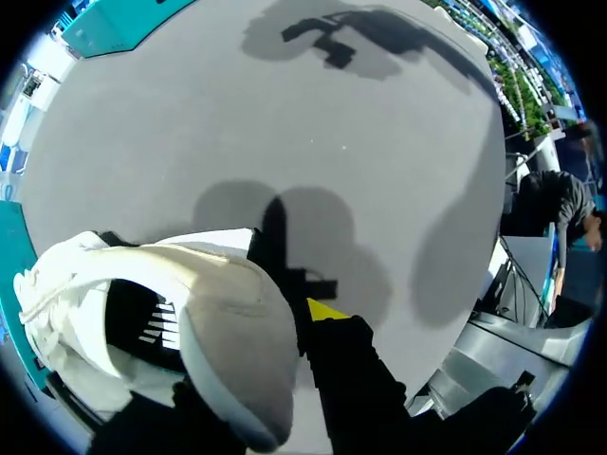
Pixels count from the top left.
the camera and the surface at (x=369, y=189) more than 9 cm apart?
Yes.
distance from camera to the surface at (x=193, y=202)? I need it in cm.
It's roughly 14.5 cm from the lens.
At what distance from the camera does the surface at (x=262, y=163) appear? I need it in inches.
The camera is 5.9 in from the surface at (x=262, y=163).
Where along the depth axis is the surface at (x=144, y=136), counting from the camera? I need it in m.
It's 0.139 m away.
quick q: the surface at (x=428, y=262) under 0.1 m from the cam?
No.
